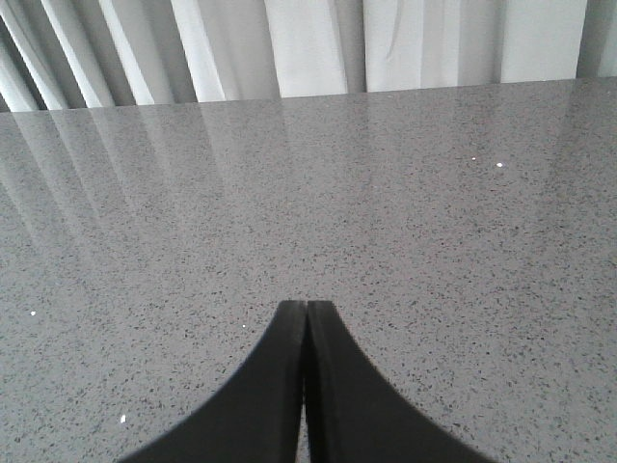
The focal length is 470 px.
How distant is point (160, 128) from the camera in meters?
0.691

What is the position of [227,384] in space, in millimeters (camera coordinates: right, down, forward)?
(-13, 26, 76)

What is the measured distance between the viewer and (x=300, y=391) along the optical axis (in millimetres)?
92

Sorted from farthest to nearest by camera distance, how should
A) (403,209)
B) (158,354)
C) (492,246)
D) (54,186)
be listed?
(54,186)
(403,209)
(492,246)
(158,354)

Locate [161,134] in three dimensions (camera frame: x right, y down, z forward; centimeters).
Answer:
(-20.4, -12.1, 67.5)

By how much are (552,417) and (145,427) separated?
257mm

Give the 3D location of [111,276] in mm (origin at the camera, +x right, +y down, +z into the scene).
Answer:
(-181, 52, 444)

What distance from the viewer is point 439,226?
17.22 inches

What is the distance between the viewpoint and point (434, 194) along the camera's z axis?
0.478 metres

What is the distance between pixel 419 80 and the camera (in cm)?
67.5

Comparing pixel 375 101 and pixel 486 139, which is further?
pixel 375 101

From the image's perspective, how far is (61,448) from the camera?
0.314 metres

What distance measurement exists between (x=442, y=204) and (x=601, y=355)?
19.2cm

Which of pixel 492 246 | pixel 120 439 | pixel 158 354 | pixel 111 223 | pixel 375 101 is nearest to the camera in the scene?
pixel 120 439

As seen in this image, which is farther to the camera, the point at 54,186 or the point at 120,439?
the point at 54,186

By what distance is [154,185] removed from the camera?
566 millimetres

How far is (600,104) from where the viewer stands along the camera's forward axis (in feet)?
1.889

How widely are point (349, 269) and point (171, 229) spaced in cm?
19.7

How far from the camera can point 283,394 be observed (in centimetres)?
7.3

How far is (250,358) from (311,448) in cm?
2.5

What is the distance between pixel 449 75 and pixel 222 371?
0.522 m

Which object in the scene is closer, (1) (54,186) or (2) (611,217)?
(2) (611,217)

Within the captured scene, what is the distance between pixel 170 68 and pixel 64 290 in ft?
1.454
